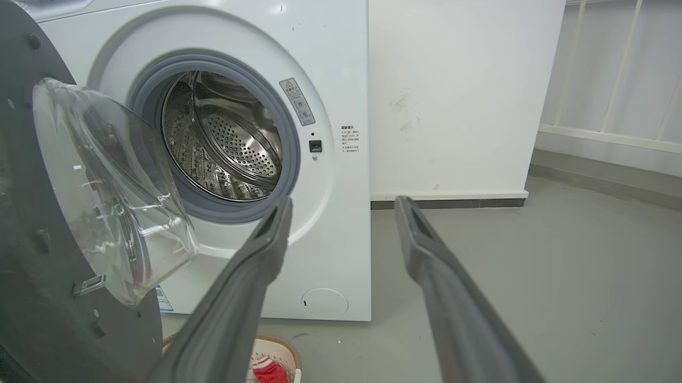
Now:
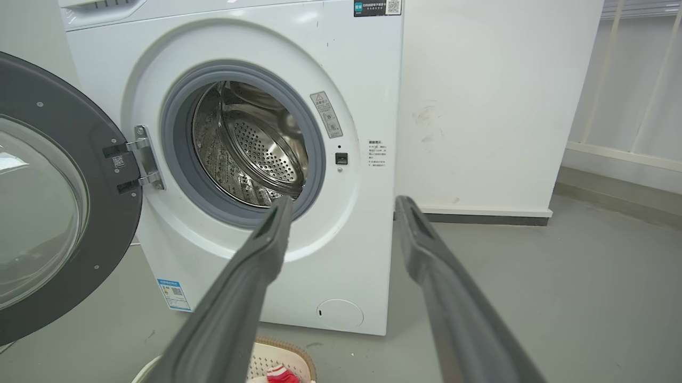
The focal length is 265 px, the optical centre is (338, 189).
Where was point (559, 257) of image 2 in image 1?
[535, 236]
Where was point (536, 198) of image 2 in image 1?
[512, 180]
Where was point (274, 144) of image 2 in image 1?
[251, 139]
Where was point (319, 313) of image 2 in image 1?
[304, 303]
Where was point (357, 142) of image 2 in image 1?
[330, 129]
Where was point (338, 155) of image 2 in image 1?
[311, 143]
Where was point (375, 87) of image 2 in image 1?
[344, 72]
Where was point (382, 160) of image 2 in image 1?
[356, 146]
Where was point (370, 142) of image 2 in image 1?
[342, 128]
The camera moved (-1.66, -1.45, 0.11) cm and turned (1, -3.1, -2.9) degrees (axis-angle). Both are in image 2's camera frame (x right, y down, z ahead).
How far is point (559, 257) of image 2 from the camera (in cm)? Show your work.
Match in image 1: (535, 236)
Lens distortion: too large to triangulate
Depth ≈ 90.3 cm
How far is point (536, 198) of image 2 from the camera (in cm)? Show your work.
Match in image 1: (512, 180)
Lens distortion: small
With the camera's turn undone = (512, 180) rotated by (-1, 3.1, 2.9) degrees = (533, 194)
Disparity in y = 194 − 198 = -4 px, too small to triangulate
Depth ≈ 103.9 cm
